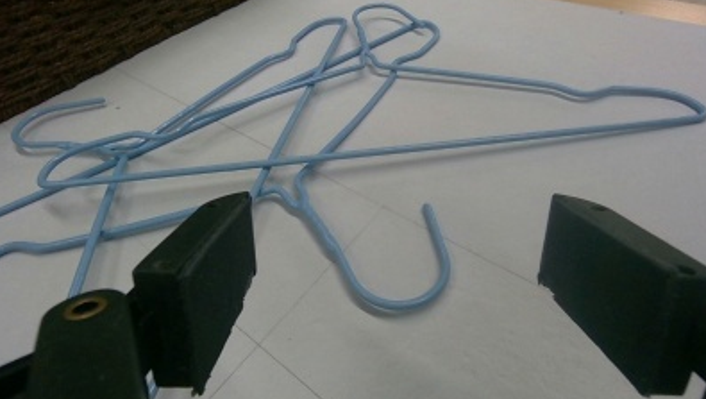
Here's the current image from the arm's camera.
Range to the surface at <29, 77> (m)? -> 0.295 metres
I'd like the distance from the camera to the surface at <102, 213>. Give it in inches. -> 8.6 inches
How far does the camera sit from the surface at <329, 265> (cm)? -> 18.9 centimetres
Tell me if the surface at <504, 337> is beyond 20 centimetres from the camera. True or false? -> False
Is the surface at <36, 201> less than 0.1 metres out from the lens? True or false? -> False
